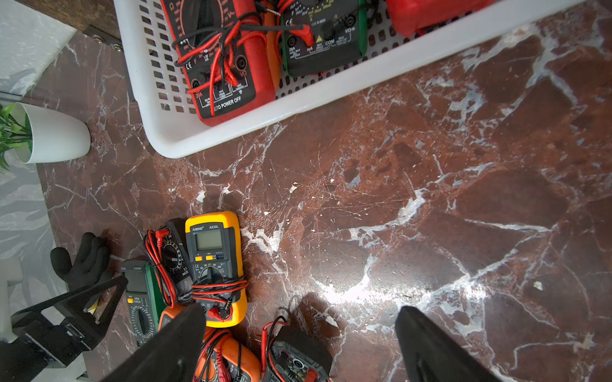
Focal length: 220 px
Which side of the frame, left or right, is free of the orange-cased multimeter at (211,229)?
right
Suppose the image is mirrored across its horizontal midline. Is the orange-cased multimeter then left or right of centre?
left
